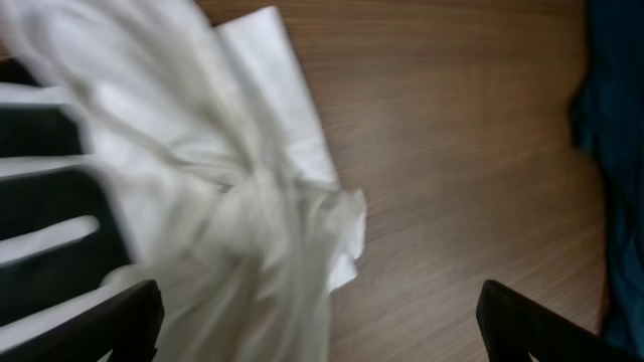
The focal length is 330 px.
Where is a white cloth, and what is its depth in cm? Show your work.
Position in the image: (184, 92)
Edge pixels: (113, 201), (317, 119)
Apparent span = √((317 − 113)² + (201 − 119)²) = 220 px
True span ≈ 12.4 cm
Distance from the camera = focal length × true span / apparent span = 330 × 12.4 / 220 = 18.6 cm
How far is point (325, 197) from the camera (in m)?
0.220
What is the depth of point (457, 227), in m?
0.284
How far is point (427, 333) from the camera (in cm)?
27.2
